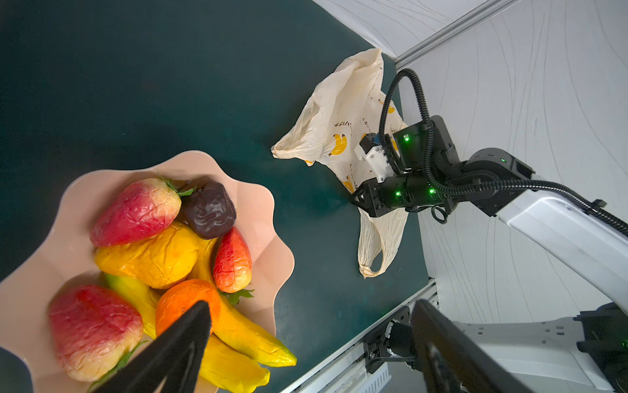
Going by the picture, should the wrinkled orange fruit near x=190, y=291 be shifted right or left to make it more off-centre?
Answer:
left
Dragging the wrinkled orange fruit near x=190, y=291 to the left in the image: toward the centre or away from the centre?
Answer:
away from the centre
